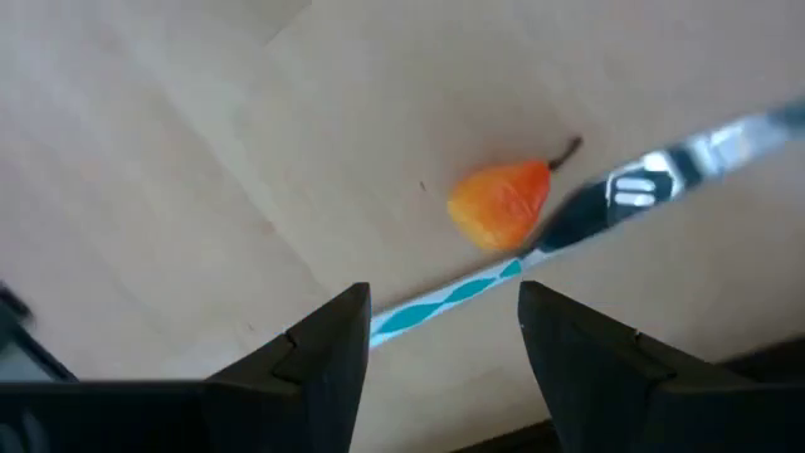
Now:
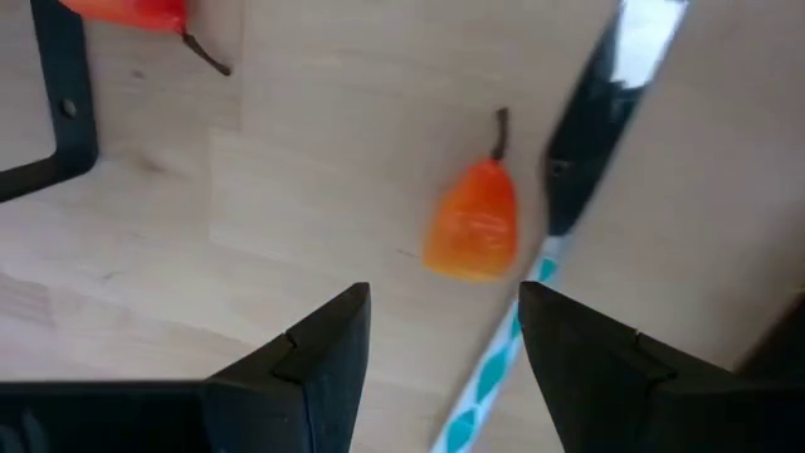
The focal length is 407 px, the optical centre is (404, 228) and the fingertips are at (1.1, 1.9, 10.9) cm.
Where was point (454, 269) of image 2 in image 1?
[474, 224]
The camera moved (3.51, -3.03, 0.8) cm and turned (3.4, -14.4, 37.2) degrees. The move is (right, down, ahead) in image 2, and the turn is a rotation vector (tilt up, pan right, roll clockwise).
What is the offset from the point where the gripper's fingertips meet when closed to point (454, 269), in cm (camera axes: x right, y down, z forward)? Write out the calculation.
In image 1: (474, 224)
Lens distortion: small
Without the rotation = (474, 224) rotated by (-3.4, 14.4, -37.2) degrees = (568, 169)
Disparity in x = 568 - 454 = 114 px
Pixels from centre = 568 - 404 = 164 px
Depth = (focal length · move right - pixels from centre · move ahead) / disparity = (407 · 3.51 - 164 · 0.8) / 114 = (1428.57 - 131.2) / 114 = 1297.37 / 114 = 11.4 cm
Right of the camera = (x - centre x) · depth / focal length = (454 - 404) · 11.4 / 407 = 1.4 cm
Down from the camera = (y - centre y) · depth / focal length = (269 - 228) · 11.4 / 407 = 1.1 cm
Offset = (right, down, depth) - fingertips = (1.4, 1.1, 11.4) - (1.1, 1.9, 10.9) = (0.3, -0.8, 0.5) cm
Would closing now pinch that exact spot? maybe
